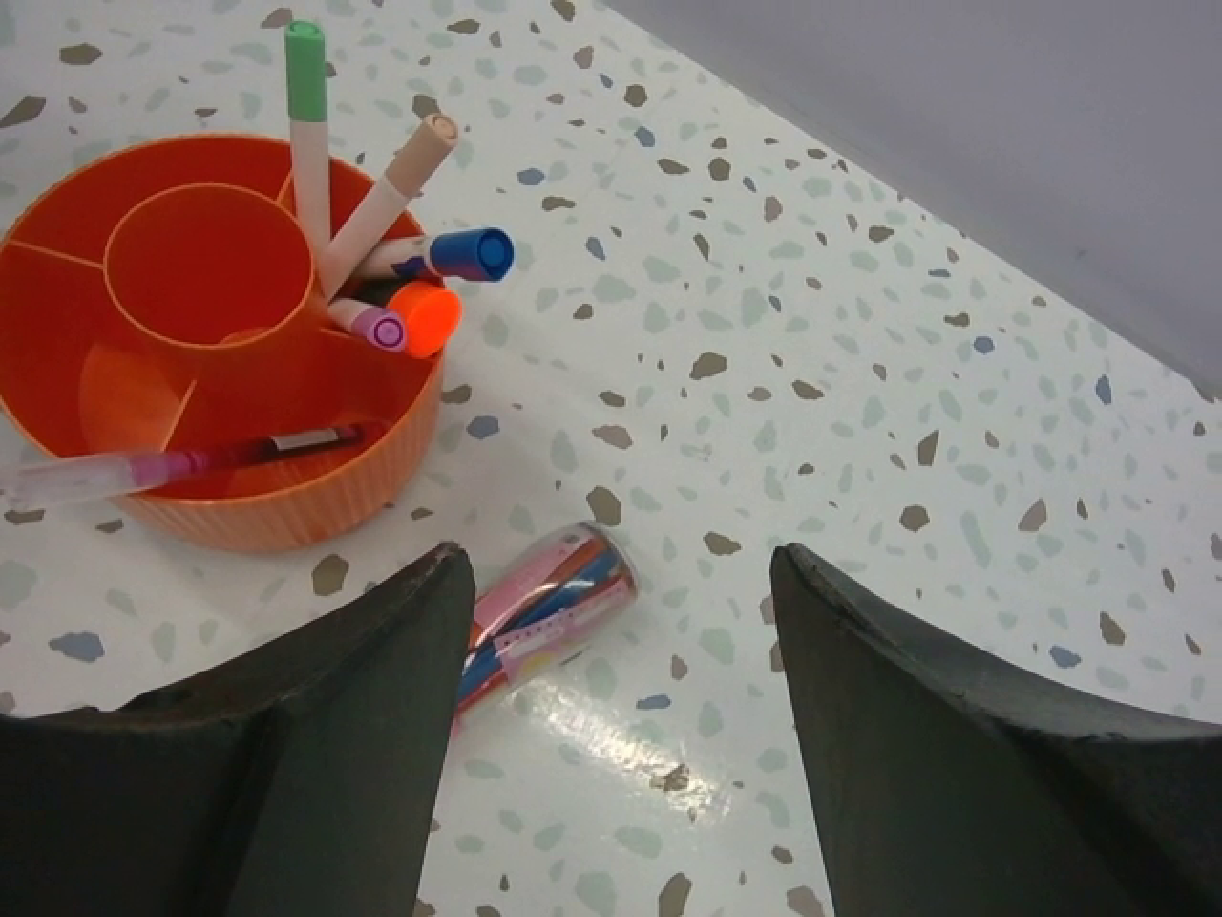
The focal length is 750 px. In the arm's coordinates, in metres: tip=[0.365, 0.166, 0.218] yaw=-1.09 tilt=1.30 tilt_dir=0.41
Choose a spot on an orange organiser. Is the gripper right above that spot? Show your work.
Orange organiser: pixel (163, 316)
Spot straight below the gripper: (524, 680)
Offset right in the image ≈ -0.144 m
Offset up in the image ≈ 0.116 m
Image right, in the arm's axes = (cos(yaw), sin(yaw)) = (cos(-1.09), sin(-1.09)) = (0.462, -0.887)
Image up, in the arm's axes = (-sin(yaw), cos(yaw)) = (0.887, 0.462)
Move = offset right × image right + offset up × image up = -0.144 × (0.462, -0.887) + 0.116 × (0.887, 0.462) = (0.036, 0.181) m
New position = tip + move = (0.365, 0.166) + (0.036, 0.181) = (0.401, 0.347) m
Length of the move = √(0.036² + 0.181²) = 0.185 m
Lined up (within 0.02 m)? 0.185 ≥ 0.02, so no
